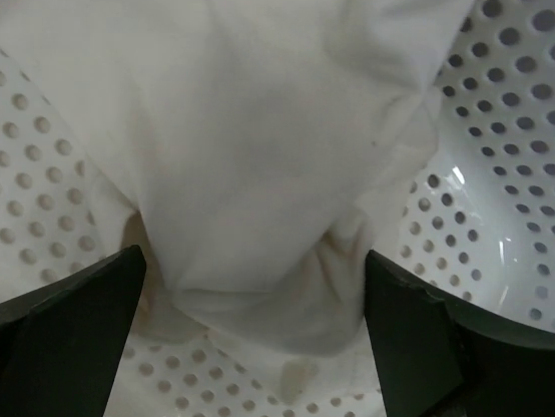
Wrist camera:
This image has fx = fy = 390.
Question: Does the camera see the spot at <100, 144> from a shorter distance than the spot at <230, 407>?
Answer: yes

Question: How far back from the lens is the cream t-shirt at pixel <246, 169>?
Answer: Approximately 5.0 in.

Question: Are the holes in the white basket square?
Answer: No, they're round.

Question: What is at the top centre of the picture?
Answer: It is a piece of crumpled, pale fabric.

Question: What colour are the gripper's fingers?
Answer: Black

